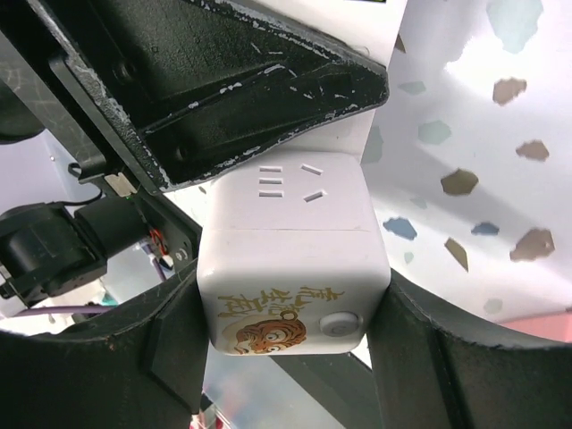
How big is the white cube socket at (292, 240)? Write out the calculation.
Real size: about 7.3 cm
Edge pixels: (290, 150), (295, 353)
Size in pixels = sqrt((295 - 290)^2 + (353 - 150)^2) = 203 px
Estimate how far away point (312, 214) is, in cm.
11.0
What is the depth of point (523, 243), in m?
0.15
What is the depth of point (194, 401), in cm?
10.9
